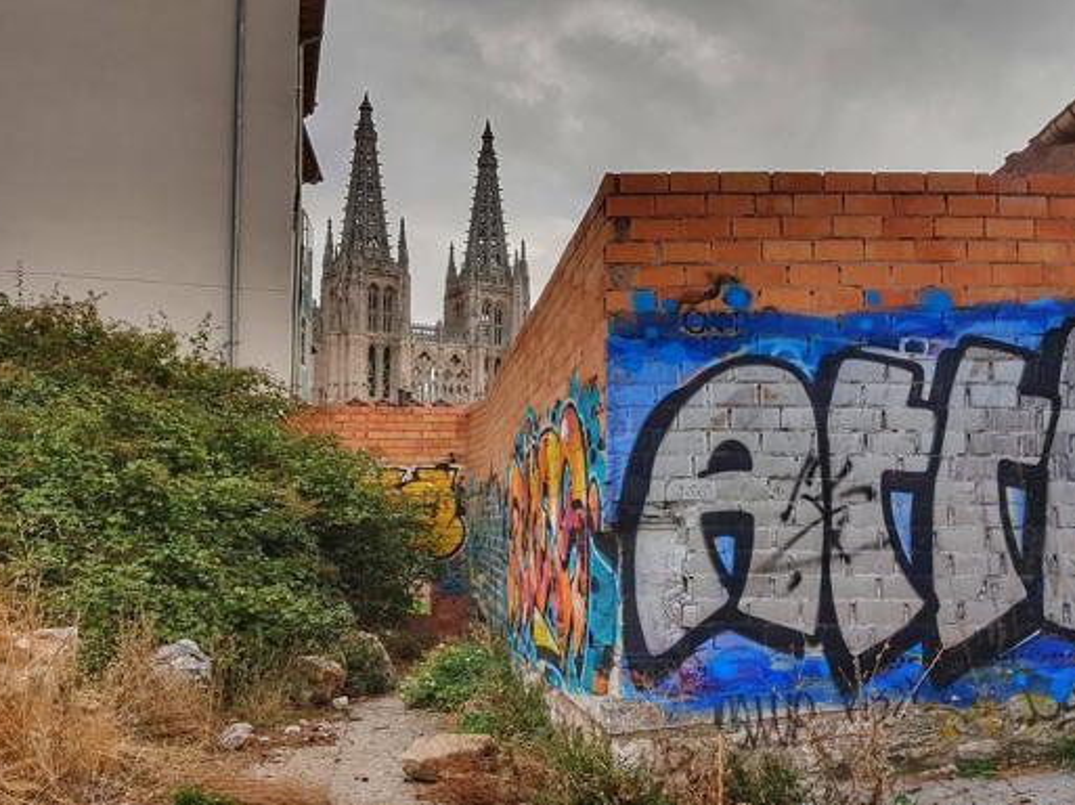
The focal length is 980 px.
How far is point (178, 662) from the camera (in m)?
6.199
